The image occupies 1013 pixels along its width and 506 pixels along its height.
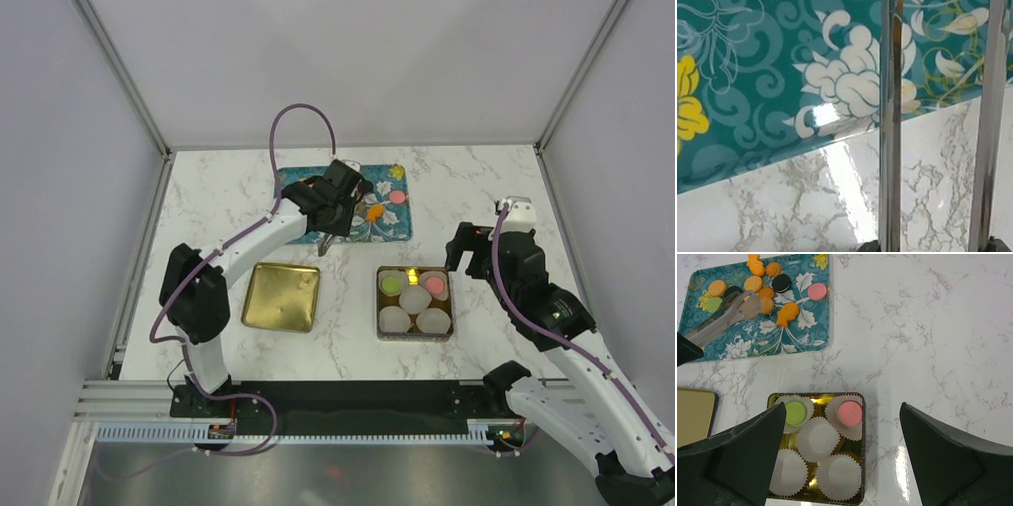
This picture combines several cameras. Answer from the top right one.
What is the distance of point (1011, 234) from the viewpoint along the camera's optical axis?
0.866ft

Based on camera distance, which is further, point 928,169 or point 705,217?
point 705,217

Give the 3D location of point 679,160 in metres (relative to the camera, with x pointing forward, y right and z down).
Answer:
(0.291, -0.092, 0.021)

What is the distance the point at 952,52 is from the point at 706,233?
0.588 feet

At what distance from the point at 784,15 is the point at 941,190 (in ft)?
0.42

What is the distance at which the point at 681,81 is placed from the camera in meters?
0.28

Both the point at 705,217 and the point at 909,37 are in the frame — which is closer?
the point at 909,37

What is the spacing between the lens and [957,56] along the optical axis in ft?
0.84

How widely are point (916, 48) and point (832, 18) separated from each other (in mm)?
46

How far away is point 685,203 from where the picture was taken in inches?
11.73

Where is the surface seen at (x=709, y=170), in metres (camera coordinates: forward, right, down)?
(0.286, -0.075, 0.026)

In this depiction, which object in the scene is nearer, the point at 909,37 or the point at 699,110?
the point at 909,37

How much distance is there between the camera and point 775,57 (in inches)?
10.74

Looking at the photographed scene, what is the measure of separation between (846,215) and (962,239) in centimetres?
7.0

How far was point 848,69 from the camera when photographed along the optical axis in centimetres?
26.6

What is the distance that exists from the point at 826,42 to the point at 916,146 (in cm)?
7.4

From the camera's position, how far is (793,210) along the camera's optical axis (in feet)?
0.94

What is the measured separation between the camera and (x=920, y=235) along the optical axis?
0.27 m

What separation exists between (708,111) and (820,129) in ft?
0.21

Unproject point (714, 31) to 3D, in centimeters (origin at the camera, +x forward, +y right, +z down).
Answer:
(27.7, -6.6, -4.9)

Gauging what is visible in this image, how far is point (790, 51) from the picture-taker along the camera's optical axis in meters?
0.27
